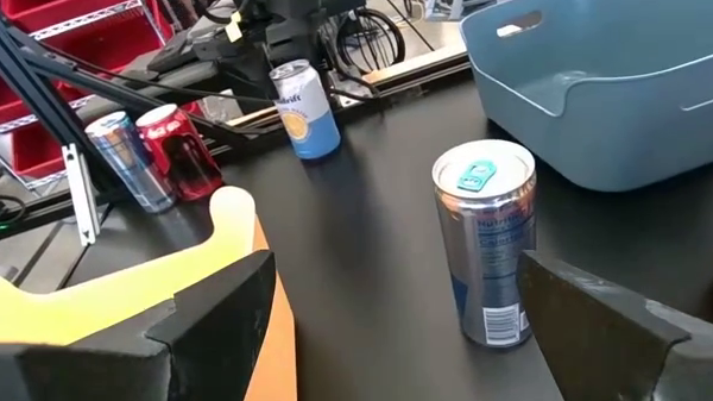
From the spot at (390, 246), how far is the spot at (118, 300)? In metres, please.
Close to 0.243 m.

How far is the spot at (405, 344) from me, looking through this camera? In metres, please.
0.286 m, roughly.

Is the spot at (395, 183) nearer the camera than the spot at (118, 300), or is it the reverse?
The closer one is the spot at (118, 300).

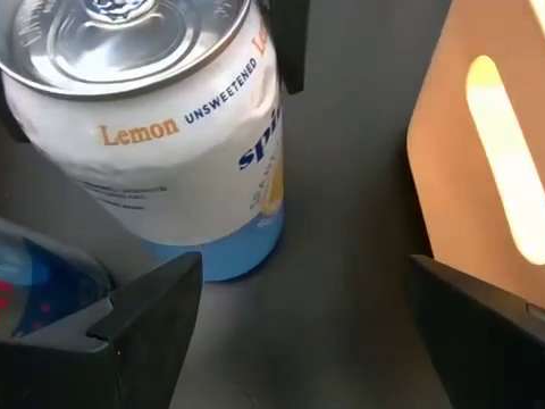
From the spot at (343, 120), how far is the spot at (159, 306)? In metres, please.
Close to 0.162 m.

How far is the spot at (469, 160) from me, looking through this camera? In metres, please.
0.123 m, roughly.

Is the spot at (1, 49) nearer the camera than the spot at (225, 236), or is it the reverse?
The closer one is the spot at (1, 49).

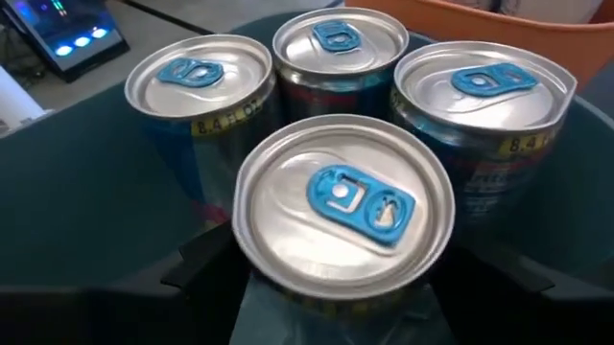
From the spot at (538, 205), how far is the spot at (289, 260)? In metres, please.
Close to 0.123 m.

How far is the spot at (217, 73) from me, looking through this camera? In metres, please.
0.113 m, roughly.

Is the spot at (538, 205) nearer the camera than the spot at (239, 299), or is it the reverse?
The closer one is the spot at (239, 299).

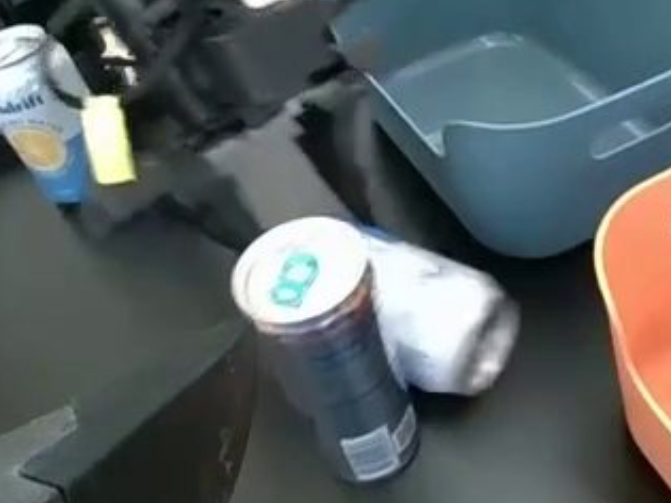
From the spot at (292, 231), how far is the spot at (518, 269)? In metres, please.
Close to 0.183 m.

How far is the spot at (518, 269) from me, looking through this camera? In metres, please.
0.414 m, roughly.

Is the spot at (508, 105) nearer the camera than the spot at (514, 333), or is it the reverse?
The closer one is the spot at (514, 333).

